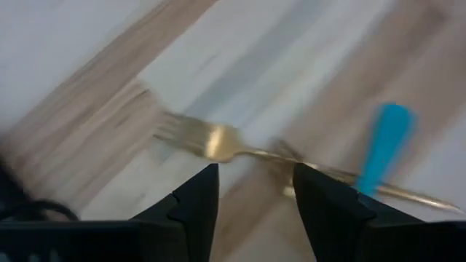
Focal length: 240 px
What's the hand-relative offset to the turquoise handle near (394, 124)? Use a full sentence.
Expressed in the hand's own frame, the displacement to the turquoise handle near (394, 124) is 9.4 centimeters to the right, 0.8 centimeters up and 5.0 centimeters forward.
Distance of the gold fork near (211, 139) from the gripper fingertips? Use a full sentence.
Right now, the gold fork near (211, 139) is 5.9 centimeters from the gripper tips.
